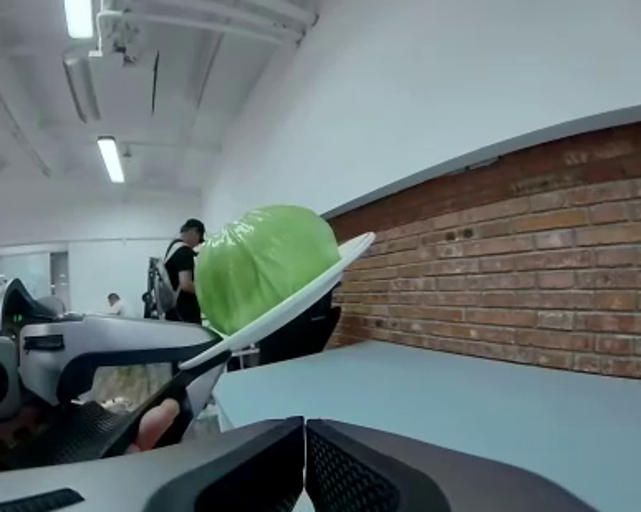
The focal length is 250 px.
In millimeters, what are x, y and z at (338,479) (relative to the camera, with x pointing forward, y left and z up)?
(68, -8, -79)

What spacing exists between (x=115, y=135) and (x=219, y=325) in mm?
3692

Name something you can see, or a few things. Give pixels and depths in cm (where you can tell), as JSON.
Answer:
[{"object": "table", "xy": [519, 416], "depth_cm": 37.3}, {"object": "cabbage", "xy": [262, 259], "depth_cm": 13.5}, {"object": "plate", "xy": [289, 305]}]

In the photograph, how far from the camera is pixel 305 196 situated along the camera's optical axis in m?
1.467

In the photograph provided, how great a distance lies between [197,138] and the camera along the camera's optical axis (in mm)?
3008

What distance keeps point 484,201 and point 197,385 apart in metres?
0.950

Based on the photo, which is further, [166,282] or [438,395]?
[166,282]

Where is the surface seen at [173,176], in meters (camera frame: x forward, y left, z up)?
(3.823, 2.460, 1.414)

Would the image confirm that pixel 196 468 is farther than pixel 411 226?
No

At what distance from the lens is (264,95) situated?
2.042 m

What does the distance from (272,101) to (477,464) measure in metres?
2.314

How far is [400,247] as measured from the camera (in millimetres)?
1079

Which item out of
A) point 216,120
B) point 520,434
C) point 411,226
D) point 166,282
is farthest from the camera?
point 216,120

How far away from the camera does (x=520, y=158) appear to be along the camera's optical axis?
2.212ft

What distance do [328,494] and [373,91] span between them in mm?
1269

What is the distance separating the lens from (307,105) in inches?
57.50

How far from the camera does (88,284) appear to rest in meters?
3.185

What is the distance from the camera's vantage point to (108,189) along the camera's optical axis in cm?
349.1
